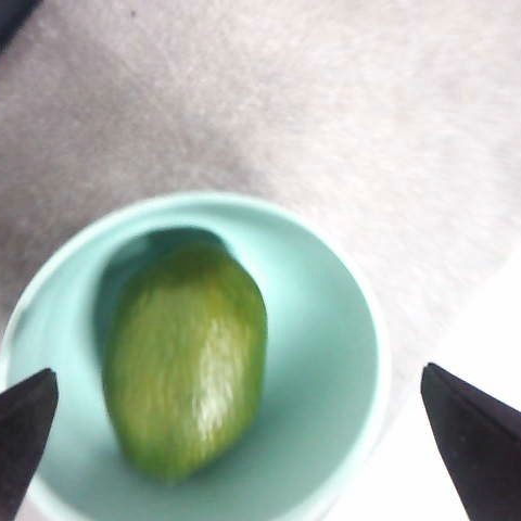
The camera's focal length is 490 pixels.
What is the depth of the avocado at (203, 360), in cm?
16.9
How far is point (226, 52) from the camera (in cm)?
18.8
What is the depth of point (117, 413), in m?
0.163
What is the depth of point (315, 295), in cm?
18.6
